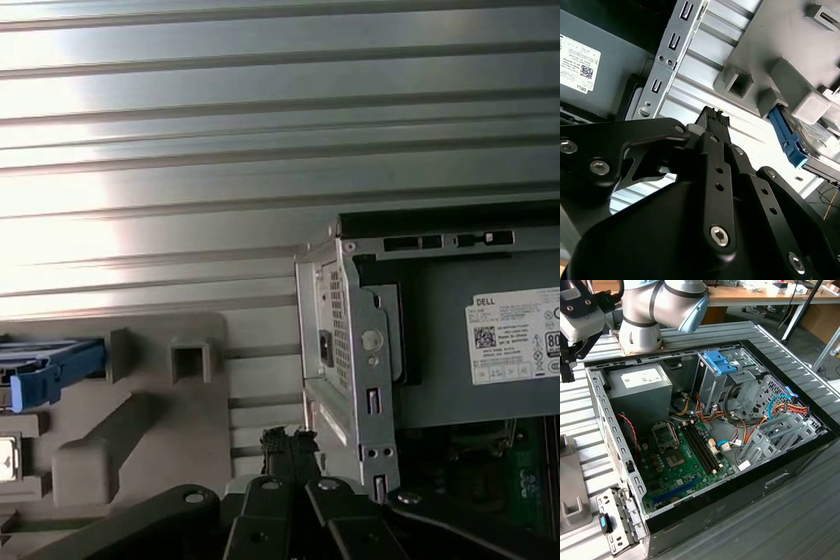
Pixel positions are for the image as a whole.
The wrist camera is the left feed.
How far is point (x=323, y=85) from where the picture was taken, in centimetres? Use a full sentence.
From the lens, point (x=323, y=85) is about 38 centimetres away.

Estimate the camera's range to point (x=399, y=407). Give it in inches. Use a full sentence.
Along the camera's viewing axis, point (x=399, y=407) is 9 inches out.

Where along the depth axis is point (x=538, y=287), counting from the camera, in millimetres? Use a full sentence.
Point (x=538, y=287) lies at roughly 226 millimetres from the camera.

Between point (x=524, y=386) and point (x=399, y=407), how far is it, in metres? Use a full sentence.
Between point (x=399, y=407) and point (x=524, y=386), the distance is 0.06 metres.

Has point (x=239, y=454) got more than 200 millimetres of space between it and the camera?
Yes.

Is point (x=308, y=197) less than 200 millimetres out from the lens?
No.

